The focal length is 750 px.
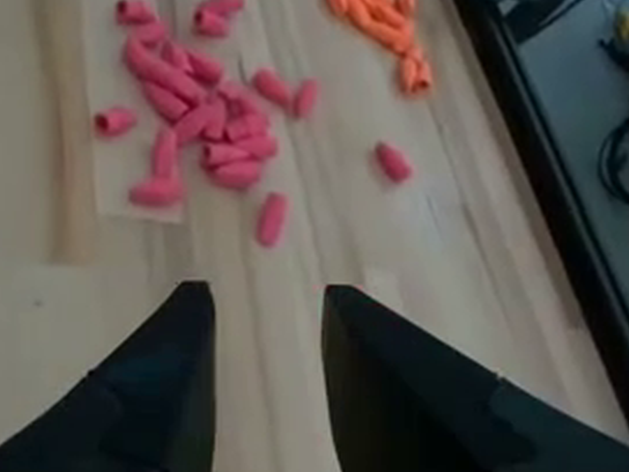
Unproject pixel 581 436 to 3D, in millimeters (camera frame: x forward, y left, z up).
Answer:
(69, -22, -17)

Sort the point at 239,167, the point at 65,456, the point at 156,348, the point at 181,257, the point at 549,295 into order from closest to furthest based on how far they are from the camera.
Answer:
the point at 65,456
the point at 156,348
the point at 181,257
the point at 239,167
the point at 549,295

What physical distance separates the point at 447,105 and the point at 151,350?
1.461 ft

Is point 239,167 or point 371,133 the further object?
point 371,133

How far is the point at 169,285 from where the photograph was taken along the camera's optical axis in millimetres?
322

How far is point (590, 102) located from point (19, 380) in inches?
99.18

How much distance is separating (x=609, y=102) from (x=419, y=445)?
273.5cm

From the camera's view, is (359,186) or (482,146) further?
(482,146)

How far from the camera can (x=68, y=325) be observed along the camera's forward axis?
288 mm

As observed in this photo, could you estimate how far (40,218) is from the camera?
30.2cm

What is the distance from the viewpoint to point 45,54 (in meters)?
0.343

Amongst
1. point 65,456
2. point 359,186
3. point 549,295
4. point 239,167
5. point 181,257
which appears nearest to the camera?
point 65,456

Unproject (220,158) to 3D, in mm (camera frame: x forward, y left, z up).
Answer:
(362, 46, 38)

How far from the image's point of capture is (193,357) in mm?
81

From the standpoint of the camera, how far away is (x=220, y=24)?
1.353 ft

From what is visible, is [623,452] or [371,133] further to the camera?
[371,133]

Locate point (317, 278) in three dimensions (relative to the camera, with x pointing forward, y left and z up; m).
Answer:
(0.371, 0.000, -0.020)

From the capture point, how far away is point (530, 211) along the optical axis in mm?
494

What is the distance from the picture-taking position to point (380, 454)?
0.279ft

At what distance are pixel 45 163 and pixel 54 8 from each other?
0.315ft

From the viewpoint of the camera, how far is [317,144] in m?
0.417

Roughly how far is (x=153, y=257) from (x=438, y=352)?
0.829 ft
